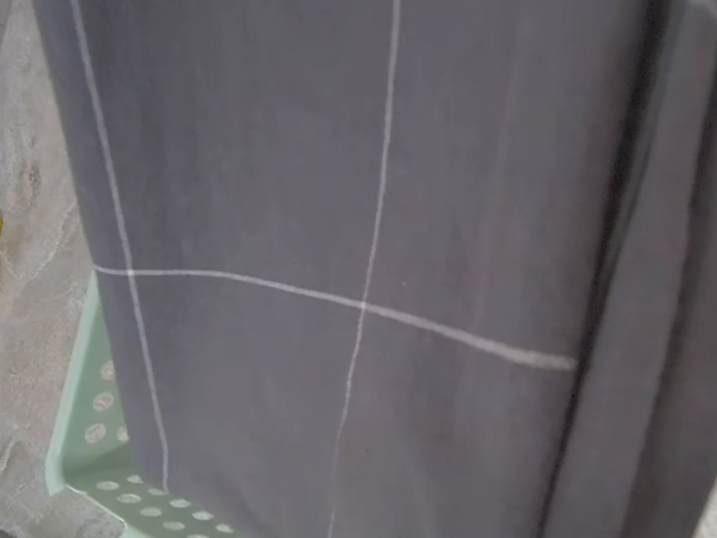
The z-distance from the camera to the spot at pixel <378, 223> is 3.8 inches.
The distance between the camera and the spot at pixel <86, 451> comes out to 12.3 inches.
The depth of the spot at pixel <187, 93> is 4.4 inches.
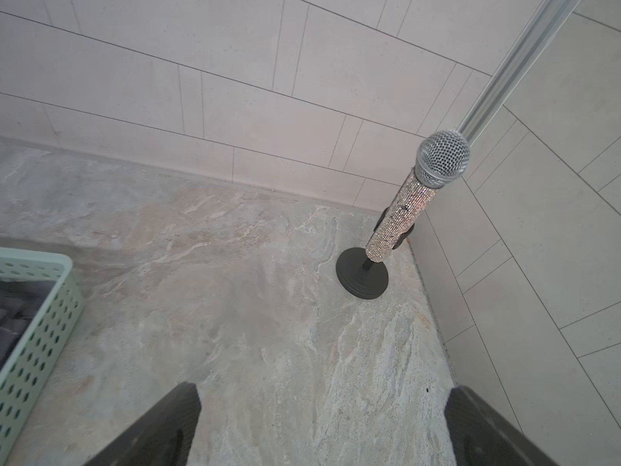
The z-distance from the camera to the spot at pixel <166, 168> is 23.1 inches.
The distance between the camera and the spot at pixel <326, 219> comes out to 24.0 inches.
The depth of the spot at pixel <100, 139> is 21.7 inches.
